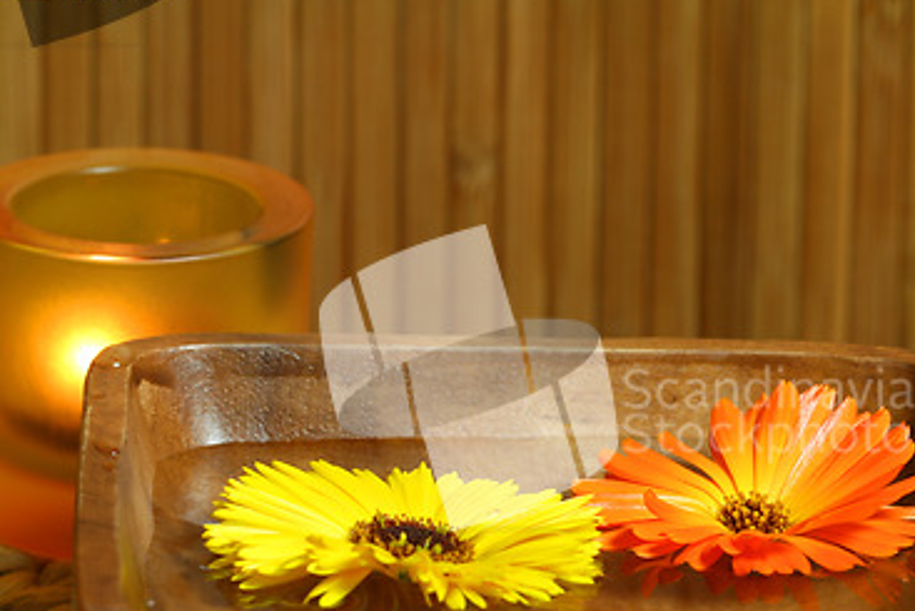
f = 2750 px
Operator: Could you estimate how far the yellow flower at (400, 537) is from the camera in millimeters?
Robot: 419
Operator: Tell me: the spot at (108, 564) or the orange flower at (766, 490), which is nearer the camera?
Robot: spot at (108, 564)
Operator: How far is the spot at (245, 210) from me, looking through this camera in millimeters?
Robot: 517
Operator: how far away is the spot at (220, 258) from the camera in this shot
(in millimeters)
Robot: 486
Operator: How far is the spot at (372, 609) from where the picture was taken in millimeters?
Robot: 403
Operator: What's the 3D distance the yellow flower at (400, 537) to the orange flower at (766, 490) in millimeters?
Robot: 65
